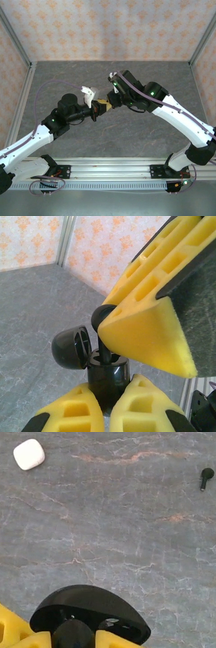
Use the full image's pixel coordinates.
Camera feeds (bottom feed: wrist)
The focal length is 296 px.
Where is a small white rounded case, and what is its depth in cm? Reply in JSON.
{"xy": [28, 453], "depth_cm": 45.9}
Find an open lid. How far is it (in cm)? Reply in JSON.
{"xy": [91, 611], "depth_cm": 10.8}
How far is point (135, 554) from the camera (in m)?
0.407
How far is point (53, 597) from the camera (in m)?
0.109
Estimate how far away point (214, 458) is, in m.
0.426
